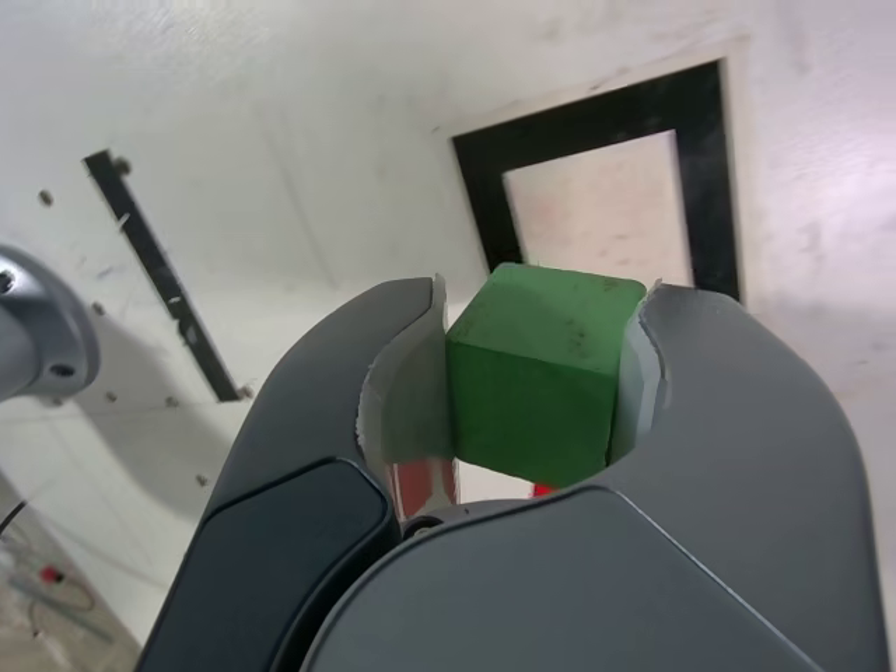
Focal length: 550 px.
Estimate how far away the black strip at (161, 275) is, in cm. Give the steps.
Actual size ≈ 14.9 cm
Opposite edges: (94, 155), (231, 401)
Apparent size = √((231 − 94)² + (401 − 155)²) = 282 px
Distance from the camera = focal length × actual size / apparent size = 550 × 14.9 / 282 = 29.1 cm
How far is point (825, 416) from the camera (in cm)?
6.8
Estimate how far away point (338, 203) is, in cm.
24.2
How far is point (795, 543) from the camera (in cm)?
5.5
